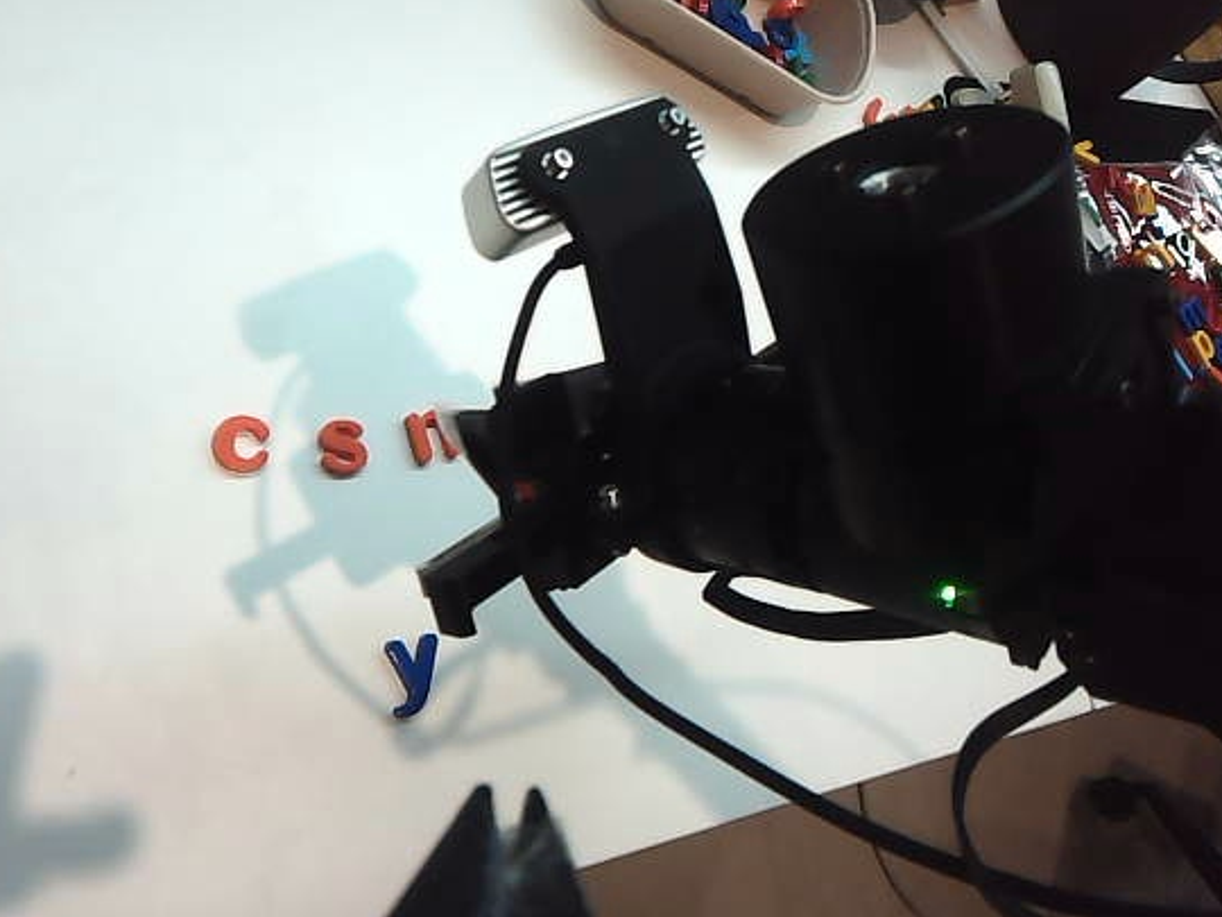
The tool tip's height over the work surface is 34.6 cm.
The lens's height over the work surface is 44.0 cm.
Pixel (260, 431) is 0.0 cm above the work surface.
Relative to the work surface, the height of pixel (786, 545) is 24.6 cm.
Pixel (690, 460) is 22.9 cm above the work surface.
